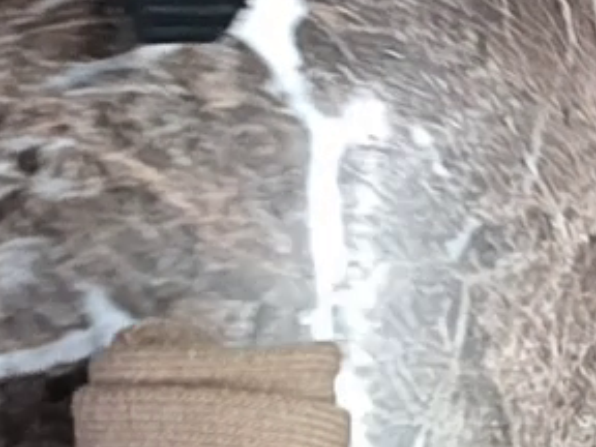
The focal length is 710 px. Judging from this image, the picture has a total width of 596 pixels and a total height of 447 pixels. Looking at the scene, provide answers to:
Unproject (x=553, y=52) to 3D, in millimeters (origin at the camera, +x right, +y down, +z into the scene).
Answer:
(61, -40, 158)

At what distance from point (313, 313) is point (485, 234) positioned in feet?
0.133

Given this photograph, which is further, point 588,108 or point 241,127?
point 588,108

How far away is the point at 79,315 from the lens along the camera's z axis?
0.381 feet

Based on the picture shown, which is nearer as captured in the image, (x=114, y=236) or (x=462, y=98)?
(x=114, y=236)

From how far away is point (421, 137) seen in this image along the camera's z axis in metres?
0.142

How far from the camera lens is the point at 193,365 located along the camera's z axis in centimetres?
8.2

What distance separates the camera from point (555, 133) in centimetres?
15.3

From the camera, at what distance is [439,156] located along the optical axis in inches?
5.61

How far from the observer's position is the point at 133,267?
0.120 m

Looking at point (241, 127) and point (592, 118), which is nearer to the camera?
point (241, 127)

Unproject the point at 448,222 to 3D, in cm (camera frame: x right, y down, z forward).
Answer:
(3.0, 0.0, 14.0)

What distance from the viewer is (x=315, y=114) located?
136 mm

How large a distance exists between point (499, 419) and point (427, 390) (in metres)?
0.018

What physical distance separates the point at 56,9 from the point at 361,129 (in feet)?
0.208

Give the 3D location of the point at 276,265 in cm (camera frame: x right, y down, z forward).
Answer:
(-0.4, 0.8, 12.8)

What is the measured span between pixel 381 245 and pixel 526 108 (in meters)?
0.049

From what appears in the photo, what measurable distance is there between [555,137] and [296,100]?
0.200ft

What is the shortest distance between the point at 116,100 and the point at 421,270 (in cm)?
6.6

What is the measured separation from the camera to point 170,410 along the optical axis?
0.079 m

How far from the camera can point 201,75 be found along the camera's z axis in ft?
0.431
